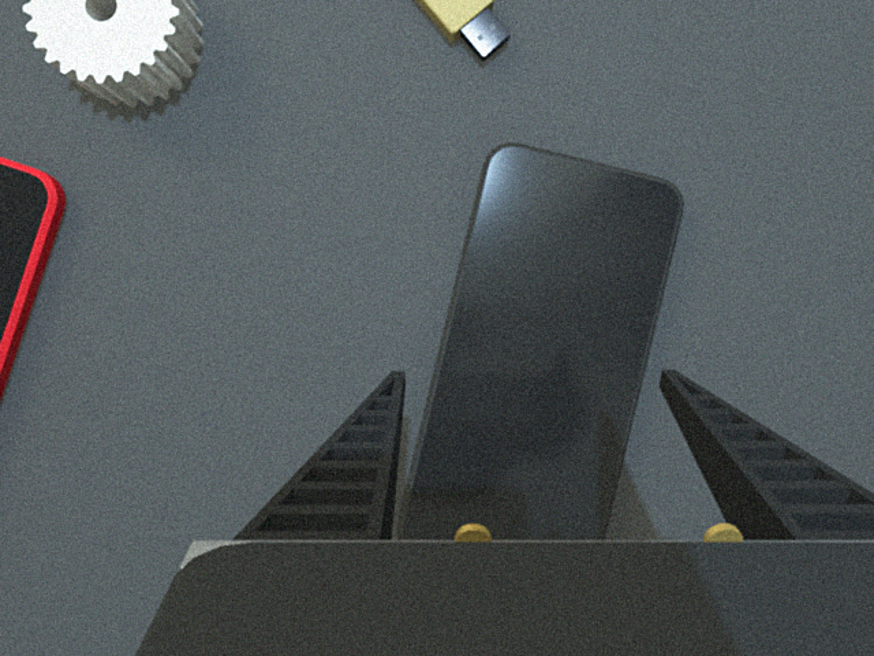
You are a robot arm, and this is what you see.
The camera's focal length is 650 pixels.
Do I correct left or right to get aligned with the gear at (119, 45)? left
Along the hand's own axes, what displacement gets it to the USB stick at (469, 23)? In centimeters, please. left: 1.4, up: 7.8, forward: 10.2
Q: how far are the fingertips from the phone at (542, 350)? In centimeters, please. 6.0
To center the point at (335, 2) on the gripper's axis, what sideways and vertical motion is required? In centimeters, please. left: 5.9, up: 8.5
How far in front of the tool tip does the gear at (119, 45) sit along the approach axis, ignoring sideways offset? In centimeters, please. 8.0
